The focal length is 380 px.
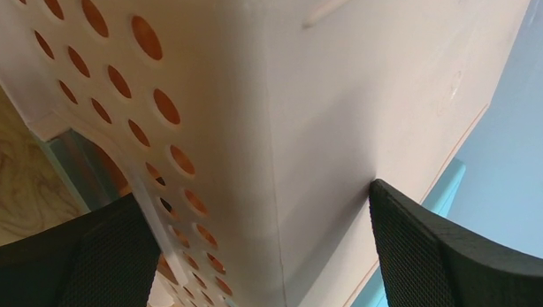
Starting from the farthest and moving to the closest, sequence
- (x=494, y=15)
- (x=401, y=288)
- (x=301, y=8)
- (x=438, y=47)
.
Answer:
1. (x=494, y=15)
2. (x=438, y=47)
3. (x=401, y=288)
4. (x=301, y=8)

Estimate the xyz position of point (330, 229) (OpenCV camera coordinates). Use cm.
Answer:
(1.9, 2.5, 12.5)

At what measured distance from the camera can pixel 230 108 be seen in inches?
2.79

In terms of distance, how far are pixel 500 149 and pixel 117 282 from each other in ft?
1.269

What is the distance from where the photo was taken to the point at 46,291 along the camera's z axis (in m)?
0.075

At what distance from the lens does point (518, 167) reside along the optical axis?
374 mm

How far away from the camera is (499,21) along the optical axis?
19.8 cm

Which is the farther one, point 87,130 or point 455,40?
point 455,40

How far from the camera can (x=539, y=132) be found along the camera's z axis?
13.37 inches

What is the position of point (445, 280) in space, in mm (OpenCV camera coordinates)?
(36, 27, 79)

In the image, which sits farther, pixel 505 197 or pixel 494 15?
pixel 505 197

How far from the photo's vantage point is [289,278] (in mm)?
117

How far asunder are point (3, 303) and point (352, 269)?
13.4cm

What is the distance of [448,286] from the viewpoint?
0.255 feet

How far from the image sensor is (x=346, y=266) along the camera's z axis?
0.158 metres

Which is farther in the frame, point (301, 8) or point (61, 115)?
point (61, 115)

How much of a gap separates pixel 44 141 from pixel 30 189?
24 mm

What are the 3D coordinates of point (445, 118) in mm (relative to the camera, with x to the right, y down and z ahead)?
(88, -18, 188)

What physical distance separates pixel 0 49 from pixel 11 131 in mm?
28

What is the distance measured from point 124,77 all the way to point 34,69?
0.135 feet

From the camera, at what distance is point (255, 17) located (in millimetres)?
61

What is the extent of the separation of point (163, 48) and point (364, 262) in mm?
148

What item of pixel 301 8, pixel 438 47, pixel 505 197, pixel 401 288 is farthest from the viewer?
pixel 505 197
